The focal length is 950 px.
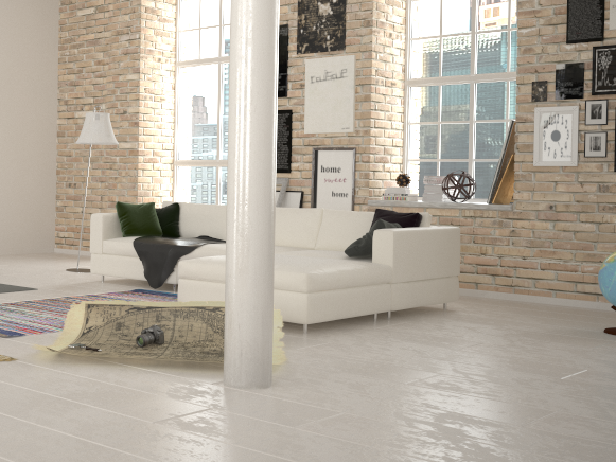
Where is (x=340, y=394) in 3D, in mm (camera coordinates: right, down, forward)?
(143, 778, 4676)

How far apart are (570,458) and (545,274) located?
5122 mm

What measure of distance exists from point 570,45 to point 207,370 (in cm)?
507

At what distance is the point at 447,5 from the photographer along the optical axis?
1000 centimetres

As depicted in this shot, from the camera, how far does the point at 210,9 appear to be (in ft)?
38.5

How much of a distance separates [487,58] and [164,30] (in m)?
4.14

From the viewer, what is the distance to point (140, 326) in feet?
19.5

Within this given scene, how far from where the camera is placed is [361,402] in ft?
14.9

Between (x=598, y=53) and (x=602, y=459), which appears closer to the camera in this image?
(x=602, y=459)

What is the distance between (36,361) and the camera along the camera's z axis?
5015mm

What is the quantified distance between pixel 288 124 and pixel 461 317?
11.2ft

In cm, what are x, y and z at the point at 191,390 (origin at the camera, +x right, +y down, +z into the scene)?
(-56, 77, 456)

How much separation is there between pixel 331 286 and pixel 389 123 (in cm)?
381

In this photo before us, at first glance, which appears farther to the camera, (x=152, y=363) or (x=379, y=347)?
(x=379, y=347)

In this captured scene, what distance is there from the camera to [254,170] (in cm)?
461

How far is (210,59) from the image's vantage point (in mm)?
11694

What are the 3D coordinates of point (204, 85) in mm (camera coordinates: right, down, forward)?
(-1285, -1828, 11822)

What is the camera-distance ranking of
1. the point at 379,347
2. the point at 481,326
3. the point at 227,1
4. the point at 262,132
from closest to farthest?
the point at 262,132 < the point at 379,347 < the point at 481,326 < the point at 227,1

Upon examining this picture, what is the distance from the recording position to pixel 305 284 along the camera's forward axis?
6361 millimetres

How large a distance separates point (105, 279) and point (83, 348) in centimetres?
397

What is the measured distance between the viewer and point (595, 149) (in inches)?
337

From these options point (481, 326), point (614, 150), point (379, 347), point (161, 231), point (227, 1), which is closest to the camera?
point (379, 347)
